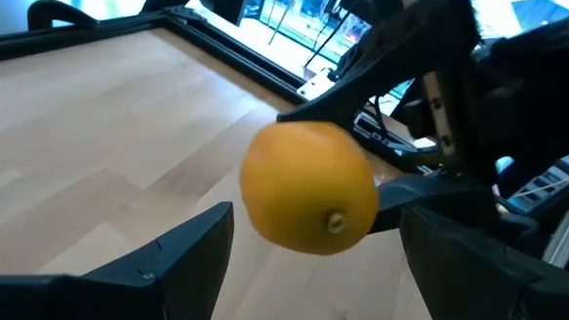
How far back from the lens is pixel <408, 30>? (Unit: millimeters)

142 mm

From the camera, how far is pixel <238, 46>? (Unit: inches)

24.4 in

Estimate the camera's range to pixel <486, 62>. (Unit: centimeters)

14.8 cm

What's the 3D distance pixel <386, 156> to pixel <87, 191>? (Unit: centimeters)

43.8 cm

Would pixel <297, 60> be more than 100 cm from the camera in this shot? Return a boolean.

false

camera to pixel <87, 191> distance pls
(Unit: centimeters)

29.5 cm

